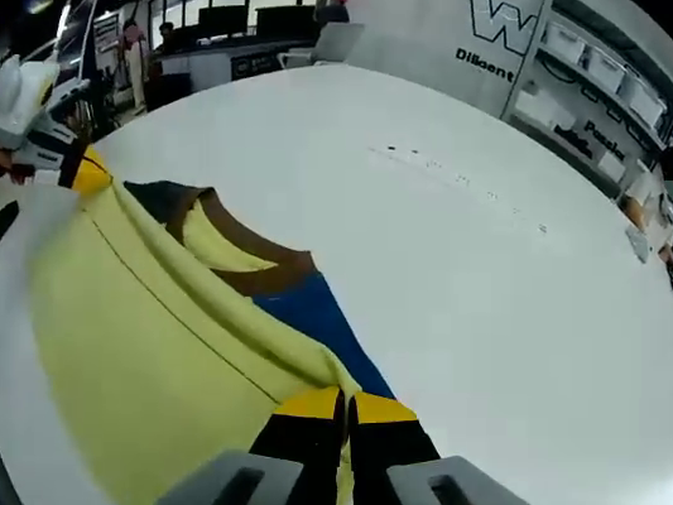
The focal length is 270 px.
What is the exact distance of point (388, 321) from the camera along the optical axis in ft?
0.537

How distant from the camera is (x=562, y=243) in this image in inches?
10.22

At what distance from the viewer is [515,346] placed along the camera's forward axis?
15.8cm

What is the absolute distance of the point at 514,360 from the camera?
150 mm

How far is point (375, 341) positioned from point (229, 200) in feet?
0.566

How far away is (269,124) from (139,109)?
383.9 centimetres

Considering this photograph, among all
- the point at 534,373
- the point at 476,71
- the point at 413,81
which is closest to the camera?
the point at 534,373

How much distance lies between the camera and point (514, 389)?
0.135m

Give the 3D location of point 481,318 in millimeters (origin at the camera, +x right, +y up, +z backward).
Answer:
(107, -48, -172)

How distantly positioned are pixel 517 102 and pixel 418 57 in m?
1.055

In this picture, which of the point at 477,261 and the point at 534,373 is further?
the point at 477,261

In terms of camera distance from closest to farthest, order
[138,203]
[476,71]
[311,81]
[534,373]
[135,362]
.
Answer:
[135,362] < [534,373] < [138,203] < [311,81] < [476,71]

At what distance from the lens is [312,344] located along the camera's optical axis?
0.130 meters

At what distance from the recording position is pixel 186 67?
5.221 ft

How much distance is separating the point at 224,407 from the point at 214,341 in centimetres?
3.8

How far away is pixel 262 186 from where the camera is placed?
24.1cm

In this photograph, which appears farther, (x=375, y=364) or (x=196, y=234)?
(x=196, y=234)

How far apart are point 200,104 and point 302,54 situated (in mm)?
1841

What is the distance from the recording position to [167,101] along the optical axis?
176.3cm

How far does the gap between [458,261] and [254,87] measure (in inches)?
21.50

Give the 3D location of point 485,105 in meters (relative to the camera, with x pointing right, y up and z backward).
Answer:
(1.306, 1.333, -1.835)

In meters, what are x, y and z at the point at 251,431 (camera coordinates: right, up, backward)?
(-0.042, -0.086, -0.104)
